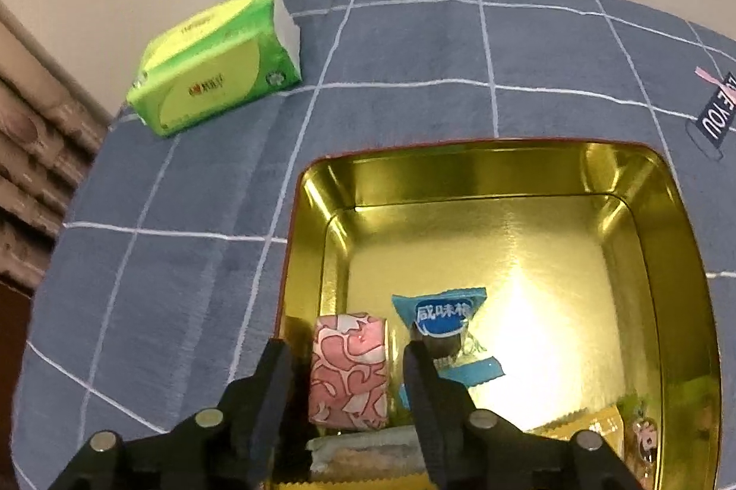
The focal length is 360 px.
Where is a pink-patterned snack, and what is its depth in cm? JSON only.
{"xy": [350, 368], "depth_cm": 14.3}
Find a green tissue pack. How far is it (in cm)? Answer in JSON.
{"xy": [231, 54], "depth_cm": 22.4}
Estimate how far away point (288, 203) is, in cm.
21.6
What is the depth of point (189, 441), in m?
0.07
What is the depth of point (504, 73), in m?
0.22
